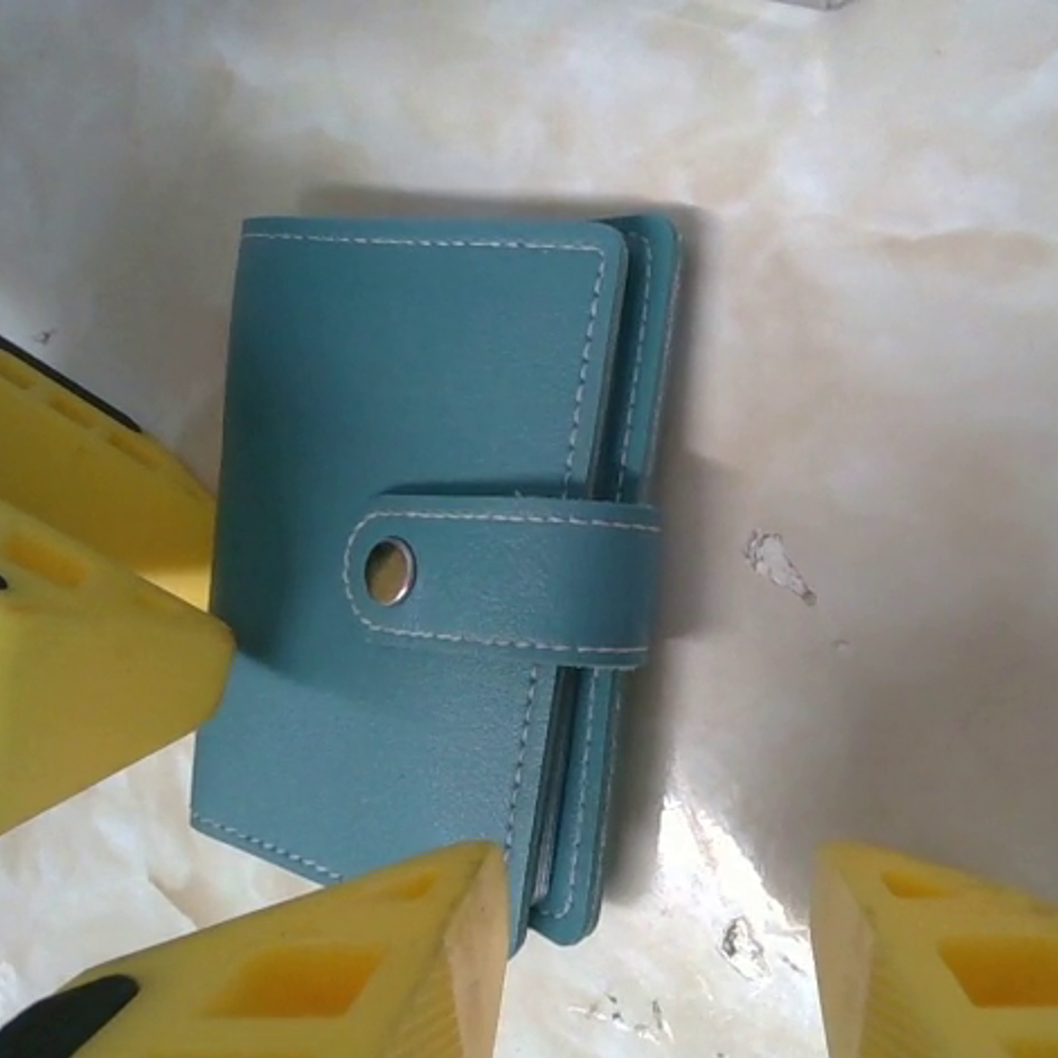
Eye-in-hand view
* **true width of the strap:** 0.8 inches
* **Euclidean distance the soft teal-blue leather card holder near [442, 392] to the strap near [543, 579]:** 1.3 inches
